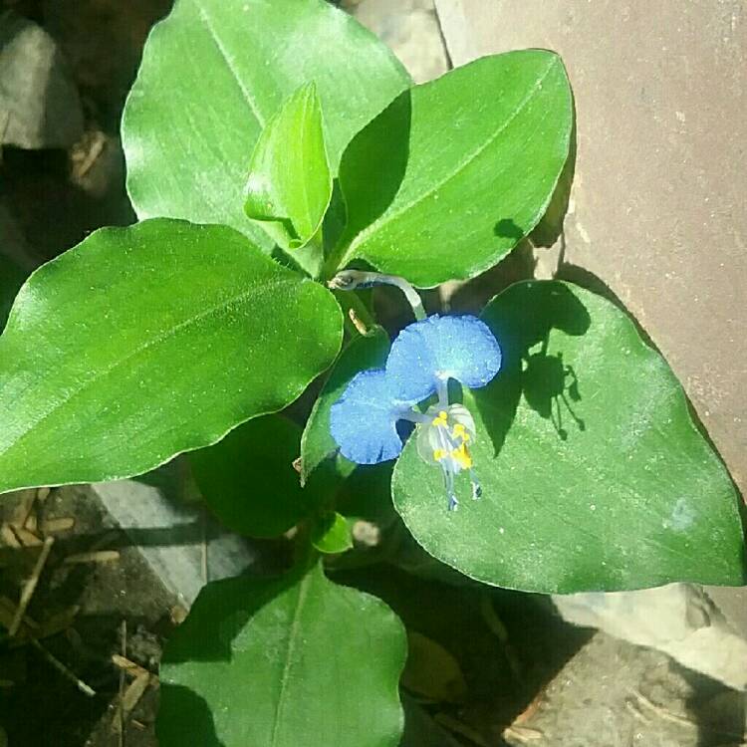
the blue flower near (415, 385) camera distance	22.4 cm
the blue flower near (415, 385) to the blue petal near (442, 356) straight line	0.6 cm
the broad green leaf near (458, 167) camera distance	24.3 cm
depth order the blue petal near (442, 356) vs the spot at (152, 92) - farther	the spot at (152, 92)
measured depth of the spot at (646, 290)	24.9 cm
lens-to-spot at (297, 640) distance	27.6 cm
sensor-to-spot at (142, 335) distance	22.2 cm
